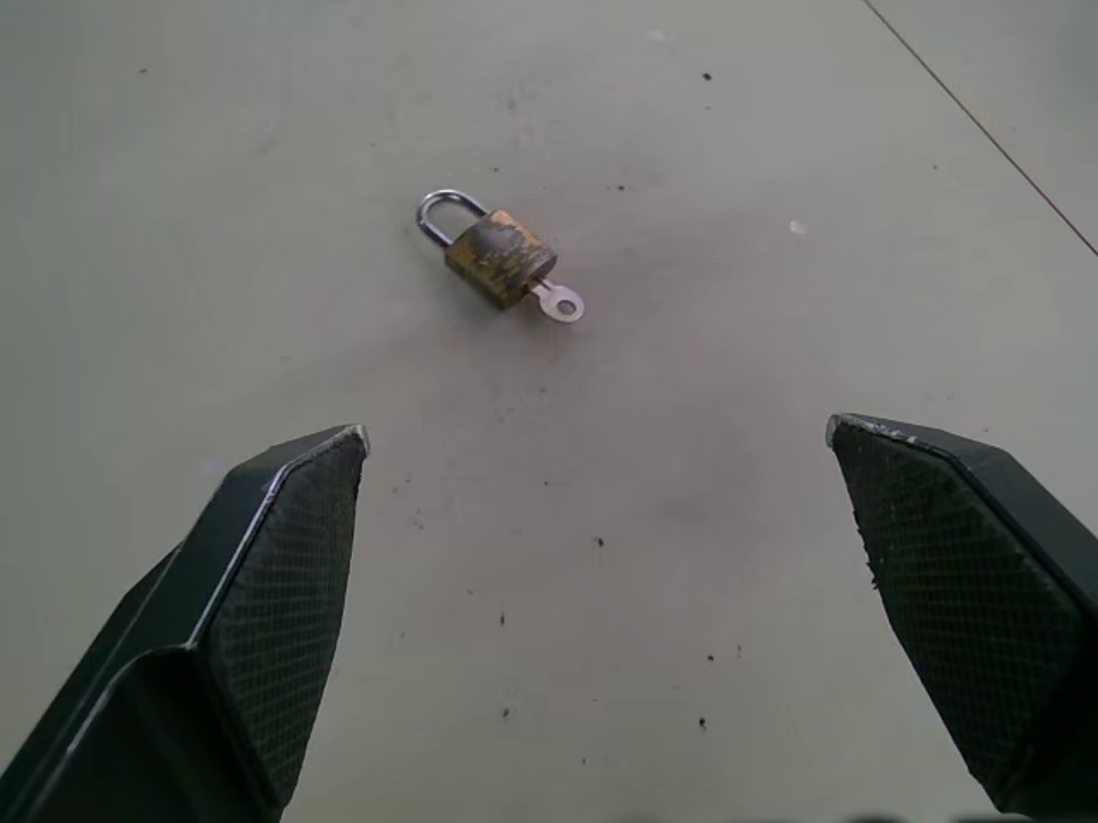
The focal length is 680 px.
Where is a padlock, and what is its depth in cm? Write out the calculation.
Pixel: (498, 252)
Edges: (424, 197), (577, 319)
Size in the image = sqrt((577 - 424)^2 + (319 - 197)^2) = 196 px
Actual size: about 6.1 cm
Distance from the camera = focal length * actual size / size in the image = 680 * 6.1 / 196 = 21.2 cm
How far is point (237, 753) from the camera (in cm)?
6.2
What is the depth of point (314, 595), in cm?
7.9
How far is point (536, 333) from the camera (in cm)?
19.6
